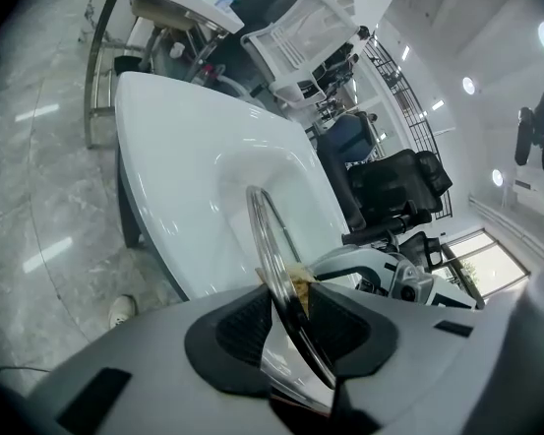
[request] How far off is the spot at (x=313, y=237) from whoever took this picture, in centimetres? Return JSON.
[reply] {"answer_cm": 33.1}
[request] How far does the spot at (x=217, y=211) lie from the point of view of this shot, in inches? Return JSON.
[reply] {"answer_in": 4.9}
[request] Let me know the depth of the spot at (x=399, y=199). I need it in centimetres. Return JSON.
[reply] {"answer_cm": 76.1}
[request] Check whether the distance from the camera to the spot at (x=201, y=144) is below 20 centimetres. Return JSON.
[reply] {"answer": true}
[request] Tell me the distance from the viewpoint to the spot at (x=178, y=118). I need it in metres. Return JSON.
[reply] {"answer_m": 0.110}
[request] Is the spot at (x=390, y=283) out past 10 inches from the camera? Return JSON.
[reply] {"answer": false}
